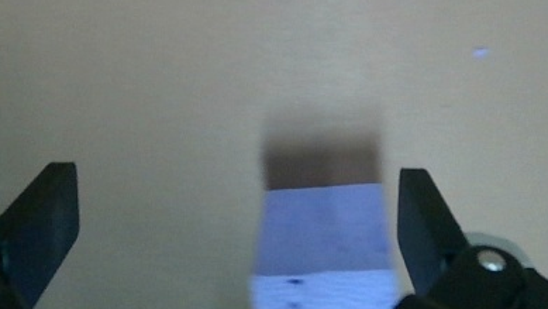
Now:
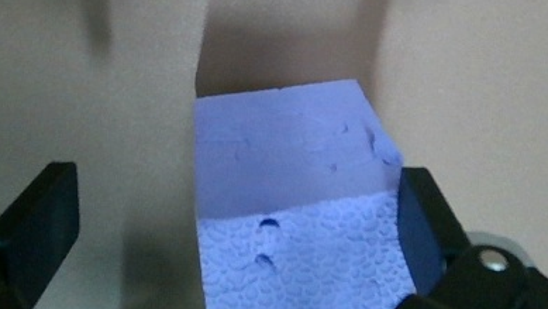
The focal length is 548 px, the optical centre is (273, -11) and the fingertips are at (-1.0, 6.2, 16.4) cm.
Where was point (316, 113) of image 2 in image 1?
[342, 207]
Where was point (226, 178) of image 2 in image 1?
[277, 249]
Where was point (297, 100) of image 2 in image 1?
[331, 197]
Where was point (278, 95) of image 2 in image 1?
[318, 192]
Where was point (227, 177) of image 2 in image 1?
[278, 248]
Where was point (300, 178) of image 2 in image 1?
[326, 253]
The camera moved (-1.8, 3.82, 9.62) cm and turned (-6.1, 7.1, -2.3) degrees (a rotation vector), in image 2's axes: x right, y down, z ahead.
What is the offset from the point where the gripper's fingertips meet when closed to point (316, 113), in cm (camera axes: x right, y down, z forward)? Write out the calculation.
Match in image 1: (342, 207)
Lens distortion: small
Corrected for the turn = (342, 207) rotated by (6.1, -7.1, 2.3) degrees = (265, 142)
Shift in x = 265 - 316 = -51 px
Pixels from centre = 265 - 273 = -8 px
Depth = (focal length * move right - pixels from centre * move ahead) / shift = (548 * (-1.8) - (-8) * 9.62) / (-51) = (-986.4 - (-76.96)) / (-51) = -909.44 / (-51) = 17.8 cm
Right of the camera = (x - centre x) * depth / focal length = (316 - 273) * 17.8 / 548 = 1.4 cm
Down from the camera = (y - centre y) * depth / focal length = (113 - (-11)) * 17.8 / 548 = 4.0 cm
Offset = (right, down, depth) - fingertips = (1.4, 4.0, 17.8) - (-1.0, 6.2, 16.4) = (2.4, -2.2, 1.4) cm
Would closing now pinch that exact spot? no
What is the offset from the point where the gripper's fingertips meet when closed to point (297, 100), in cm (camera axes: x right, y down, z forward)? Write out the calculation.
Match in image 1: (331, 197)
Lens distortion: small
Corrected for the turn = (331, 197) rotated by (6.1, -7.1, 2.3) degrees = (255, 133)
Shift in x = 255 - 297 = -42 px
Pixels from centre = 255 - 273 = -18 px
Depth = (focal length * move right - pixels from centre * move ahead) / shift = (548 * (-1.8) - (-18) * 9.62) / (-42) = (-986.4 - (-173.16)) / (-42) = -813.24 / (-42) = 19.4 cm
Right of the camera = (x - centre x) * depth / focal length = (297 - 273) * 19.4 / 548 = 0.8 cm
Down from the camera = (y - centre y) * depth / focal length = (100 - (-11)) * 19.4 / 548 = 3.9 cm
Offset = (right, down, depth) - fingertips = (0.8, 3.9, 19.4) - (-1.0, 6.2, 16.4) = (1.8, -2.3, 3.0) cm
Would closing now pinch that exact spot? no
